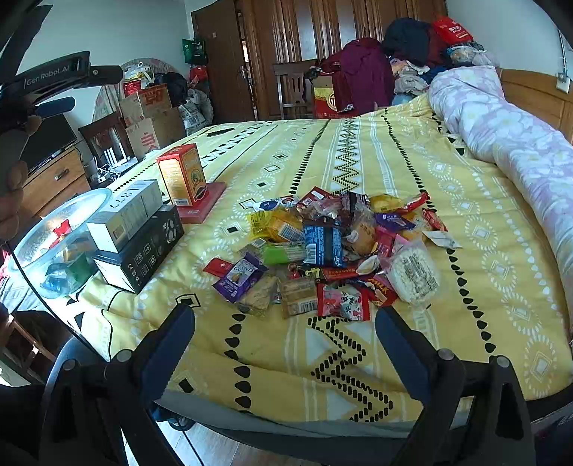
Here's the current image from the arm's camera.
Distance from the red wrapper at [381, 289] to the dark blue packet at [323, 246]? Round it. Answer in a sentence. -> Going straight from the dark blue packet at [323, 246] to the red wrapper at [381, 289] covers 4 inches.
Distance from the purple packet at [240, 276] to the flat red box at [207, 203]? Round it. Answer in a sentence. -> Going straight from the flat red box at [207, 203] to the purple packet at [240, 276] covers 11 inches.
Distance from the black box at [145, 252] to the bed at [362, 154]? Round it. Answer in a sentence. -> Going straight from the bed at [362, 154] to the black box at [145, 252] covers 26 inches.
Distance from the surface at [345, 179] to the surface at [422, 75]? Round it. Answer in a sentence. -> Going straight from the surface at [422, 75] to the surface at [345, 179] covers 50 inches.
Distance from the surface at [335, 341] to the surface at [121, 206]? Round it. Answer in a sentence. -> Going straight from the surface at [121, 206] to the surface at [335, 341] covers 15 inches.
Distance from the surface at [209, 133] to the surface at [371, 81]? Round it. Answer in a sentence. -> Going straight from the surface at [371, 81] to the surface at [209, 133] covers 44 inches.
